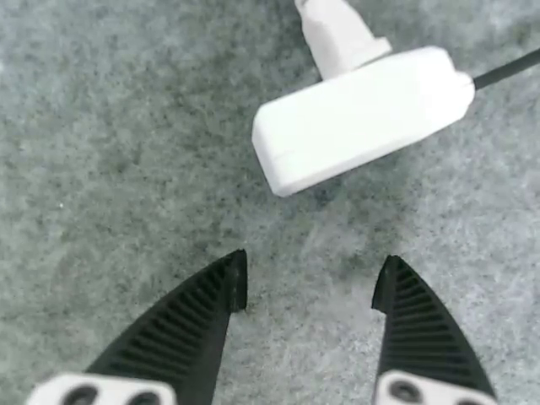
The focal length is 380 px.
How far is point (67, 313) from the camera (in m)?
0.133
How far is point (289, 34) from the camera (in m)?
0.113
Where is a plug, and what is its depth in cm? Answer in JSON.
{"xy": [337, 29], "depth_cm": 9.5}
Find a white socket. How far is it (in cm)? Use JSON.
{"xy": [363, 114], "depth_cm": 8.6}
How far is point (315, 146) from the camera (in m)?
0.086
